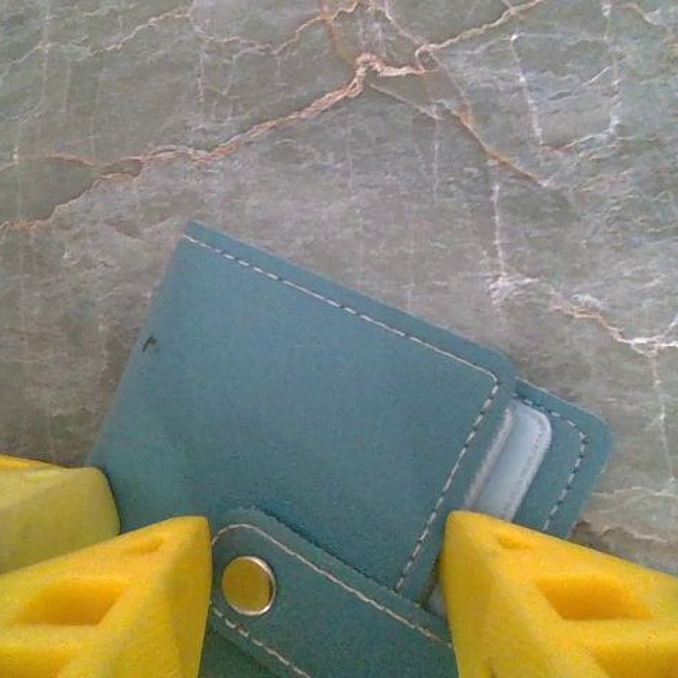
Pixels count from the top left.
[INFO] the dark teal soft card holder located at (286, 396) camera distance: 9.7cm
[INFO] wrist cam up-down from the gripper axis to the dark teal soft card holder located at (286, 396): up: 2.1cm
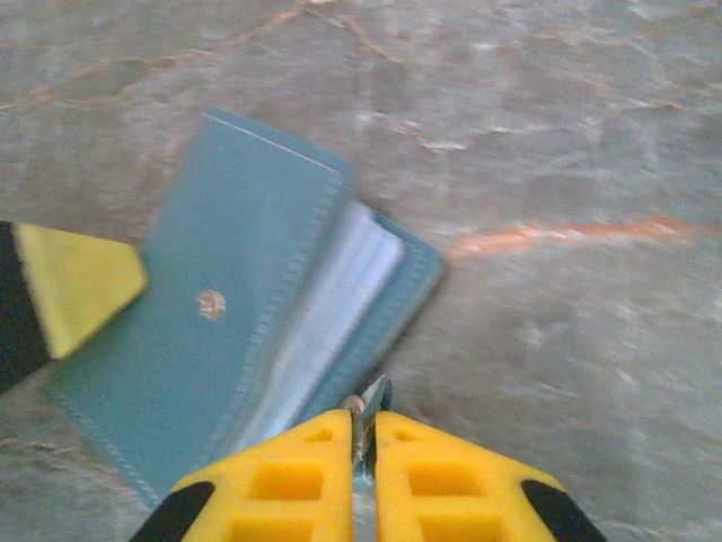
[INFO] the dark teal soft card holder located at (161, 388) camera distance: 12.7cm
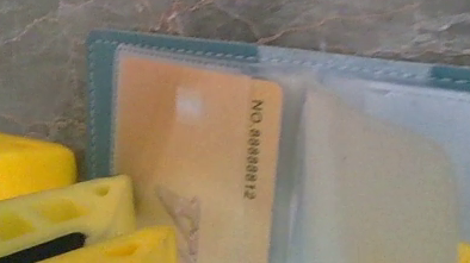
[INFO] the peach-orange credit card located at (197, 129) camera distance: 12.3cm
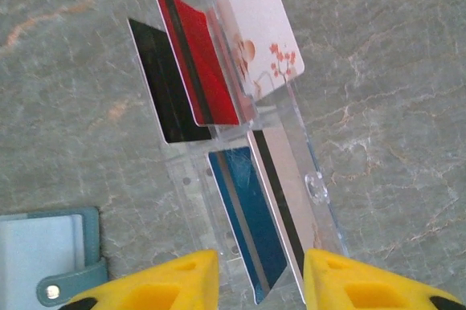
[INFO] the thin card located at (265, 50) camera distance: 16.9cm
